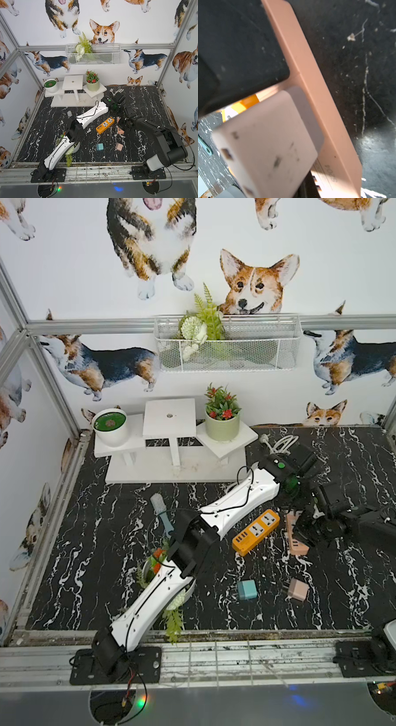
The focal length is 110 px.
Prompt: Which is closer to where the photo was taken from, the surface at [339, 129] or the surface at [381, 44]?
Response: The surface at [381, 44] is nearer.

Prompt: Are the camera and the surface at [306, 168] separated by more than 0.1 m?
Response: No

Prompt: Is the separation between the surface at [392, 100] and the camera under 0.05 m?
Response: No

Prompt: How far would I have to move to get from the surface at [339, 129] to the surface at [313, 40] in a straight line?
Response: My estimate is 0.062 m.

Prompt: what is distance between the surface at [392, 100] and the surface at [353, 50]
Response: approx 0.037 m

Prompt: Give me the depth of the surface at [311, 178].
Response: Roughly 0.067 m from the viewpoint.

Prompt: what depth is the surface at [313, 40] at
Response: That's 0.075 m.

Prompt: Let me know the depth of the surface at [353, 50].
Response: That's 0.066 m.

